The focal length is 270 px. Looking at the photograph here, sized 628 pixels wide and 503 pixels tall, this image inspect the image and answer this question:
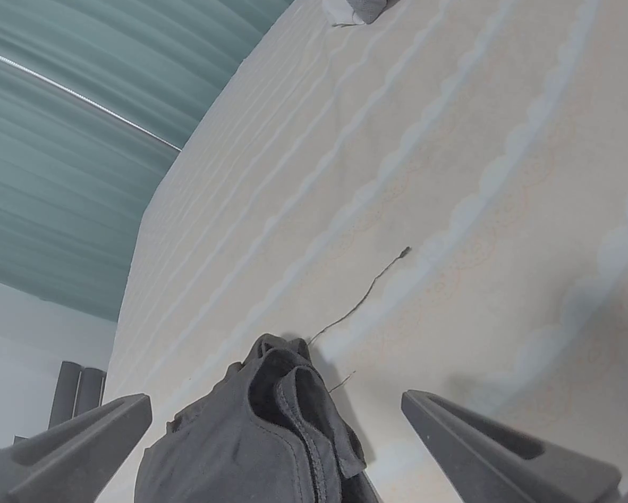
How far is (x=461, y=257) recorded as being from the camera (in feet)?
0.47

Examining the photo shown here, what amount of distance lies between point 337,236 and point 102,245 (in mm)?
1962

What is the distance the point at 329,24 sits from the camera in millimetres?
432

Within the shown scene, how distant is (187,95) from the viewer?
4.022 ft

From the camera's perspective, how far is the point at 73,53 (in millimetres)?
846

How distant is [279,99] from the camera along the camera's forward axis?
1.443ft

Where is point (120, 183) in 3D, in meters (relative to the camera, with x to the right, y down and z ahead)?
(-1.122, -0.418, 1.351)

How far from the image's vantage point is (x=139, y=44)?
0.98 metres

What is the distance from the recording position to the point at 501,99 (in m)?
0.16

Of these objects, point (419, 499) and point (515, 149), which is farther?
point (515, 149)

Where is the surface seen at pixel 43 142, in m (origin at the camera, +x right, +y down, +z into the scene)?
(-1.452, -0.631, 1.014)

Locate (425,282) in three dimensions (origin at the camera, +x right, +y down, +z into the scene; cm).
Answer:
(6.3, 1.7, 15.2)

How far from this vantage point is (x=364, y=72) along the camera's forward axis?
0.28 metres

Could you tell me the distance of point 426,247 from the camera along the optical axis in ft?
0.52

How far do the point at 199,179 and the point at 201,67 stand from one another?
0.98 m

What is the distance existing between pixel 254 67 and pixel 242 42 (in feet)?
2.21

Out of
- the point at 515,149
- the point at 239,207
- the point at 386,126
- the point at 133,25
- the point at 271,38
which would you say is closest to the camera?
the point at 515,149

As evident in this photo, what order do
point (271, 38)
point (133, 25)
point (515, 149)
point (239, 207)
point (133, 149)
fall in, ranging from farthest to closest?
1. point (133, 149)
2. point (133, 25)
3. point (271, 38)
4. point (239, 207)
5. point (515, 149)

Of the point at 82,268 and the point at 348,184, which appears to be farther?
the point at 82,268

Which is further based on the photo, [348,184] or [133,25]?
[133,25]

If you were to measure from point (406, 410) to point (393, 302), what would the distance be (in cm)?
7.5

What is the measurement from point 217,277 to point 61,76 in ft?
5.06

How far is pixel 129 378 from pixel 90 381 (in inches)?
71.01
